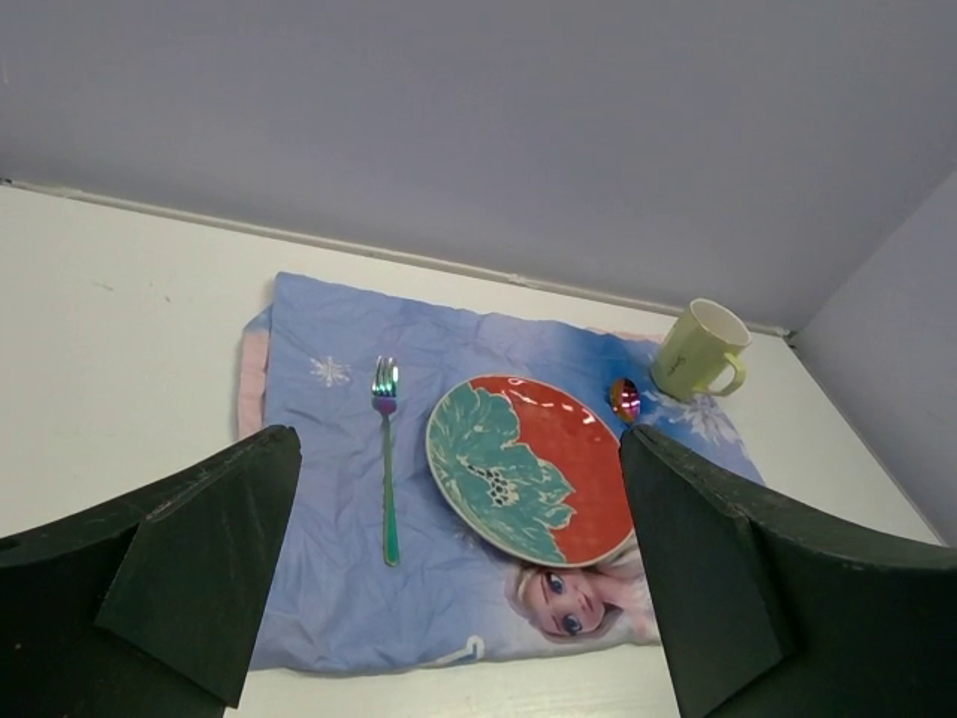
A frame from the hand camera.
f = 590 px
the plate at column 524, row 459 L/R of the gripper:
Right.
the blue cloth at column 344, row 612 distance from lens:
40.1 centimetres.
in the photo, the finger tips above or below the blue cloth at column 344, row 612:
Above.
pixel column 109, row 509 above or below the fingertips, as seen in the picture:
Below.
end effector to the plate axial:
20.4 centimetres.
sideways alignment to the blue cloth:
Left by 8.9 centimetres.
